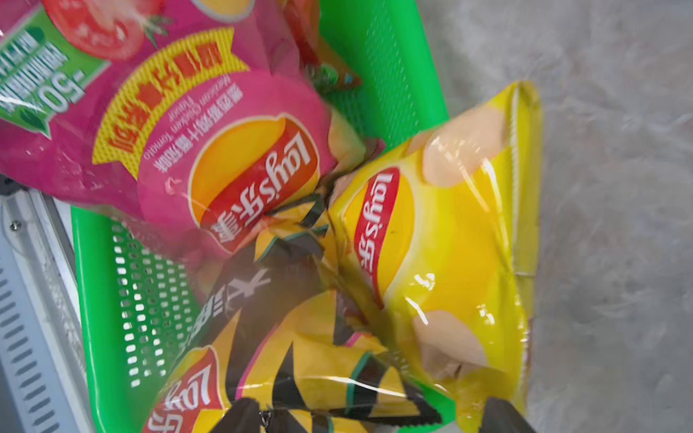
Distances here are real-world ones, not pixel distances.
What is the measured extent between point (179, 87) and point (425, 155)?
0.131 metres

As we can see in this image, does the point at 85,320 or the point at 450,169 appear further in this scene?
the point at 85,320

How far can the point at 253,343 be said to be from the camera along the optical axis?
0.140 m

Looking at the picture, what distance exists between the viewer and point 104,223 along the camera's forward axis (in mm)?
266

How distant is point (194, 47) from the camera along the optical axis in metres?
0.188

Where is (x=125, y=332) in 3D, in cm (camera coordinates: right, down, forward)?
(-15.3, 7.5, 25.9)

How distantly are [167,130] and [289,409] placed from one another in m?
0.147

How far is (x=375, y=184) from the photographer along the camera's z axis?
187 mm

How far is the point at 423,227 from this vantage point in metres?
0.162

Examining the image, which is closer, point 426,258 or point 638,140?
point 426,258

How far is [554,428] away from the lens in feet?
0.965

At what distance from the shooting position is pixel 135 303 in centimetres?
27.0

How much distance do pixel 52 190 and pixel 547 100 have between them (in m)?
0.406

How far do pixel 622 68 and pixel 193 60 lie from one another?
1.345ft

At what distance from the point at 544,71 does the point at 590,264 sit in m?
0.189

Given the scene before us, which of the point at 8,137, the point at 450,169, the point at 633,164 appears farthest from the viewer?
the point at 633,164

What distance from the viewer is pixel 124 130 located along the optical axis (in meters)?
0.190

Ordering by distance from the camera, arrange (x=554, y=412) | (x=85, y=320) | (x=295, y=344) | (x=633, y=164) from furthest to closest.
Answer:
(x=633, y=164)
(x=554, y=412)
(x=85, y=320)
(x=295, y=344)

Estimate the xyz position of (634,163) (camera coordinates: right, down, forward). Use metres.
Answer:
(0.287, -0.049, 0.331)

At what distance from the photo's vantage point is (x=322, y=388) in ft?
0.392

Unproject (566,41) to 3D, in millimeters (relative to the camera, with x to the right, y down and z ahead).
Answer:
(236, -174, 360)

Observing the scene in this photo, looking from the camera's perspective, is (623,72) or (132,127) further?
(623,72)

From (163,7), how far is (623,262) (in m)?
0.400
